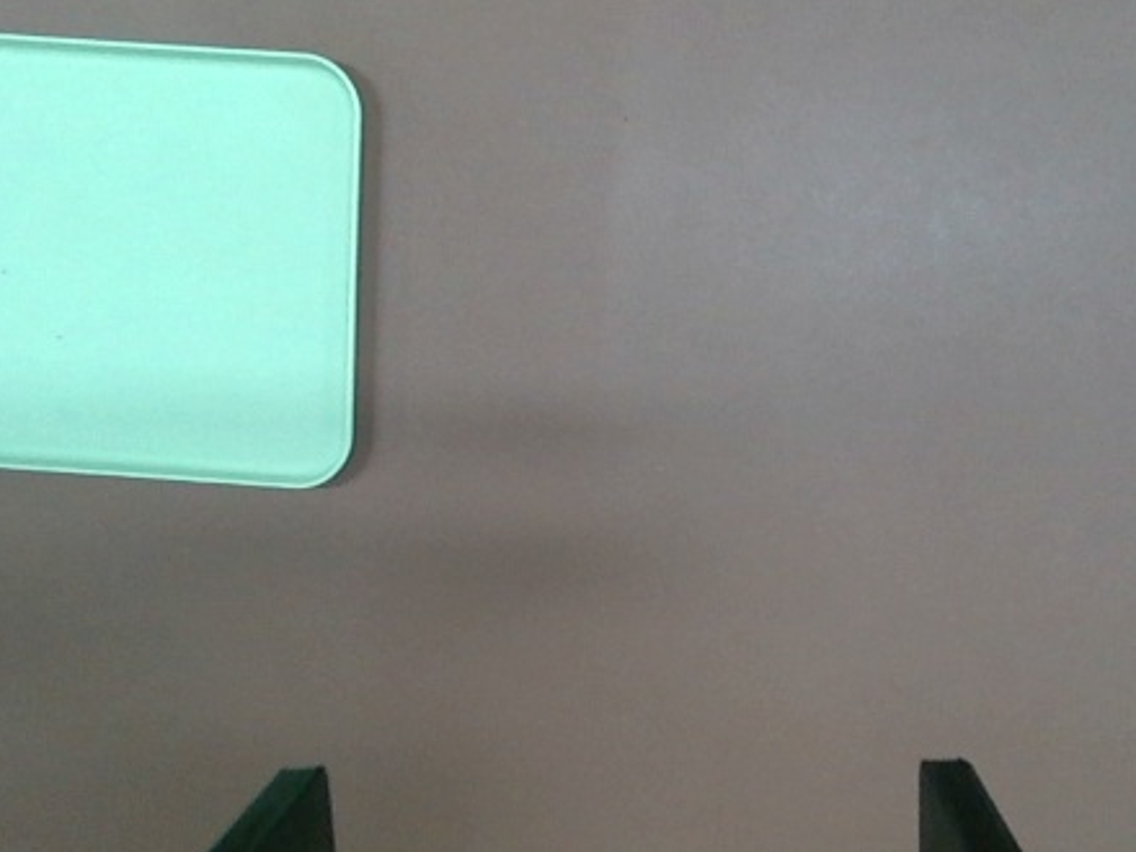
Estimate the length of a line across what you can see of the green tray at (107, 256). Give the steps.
Physical size ≈ 26.7 cm
Opposite edges: (91, 472), (119, 45)
Size in pixels = √((119 - 91)² + (472 - 45)²) = 428 px
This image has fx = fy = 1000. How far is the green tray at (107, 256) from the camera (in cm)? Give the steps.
Distance from the camera = focal length · physical size / size in pixels = 1000 · 26.7 / 428 = 62.4 cm
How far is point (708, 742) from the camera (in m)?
0.655
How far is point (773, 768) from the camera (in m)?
0.657
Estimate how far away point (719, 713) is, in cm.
65.3
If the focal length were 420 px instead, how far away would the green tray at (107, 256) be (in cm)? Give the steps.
Distance from the camera = focal length · physical size / size in pixels = 420 · 26.7 / 428 = 26.2 cm
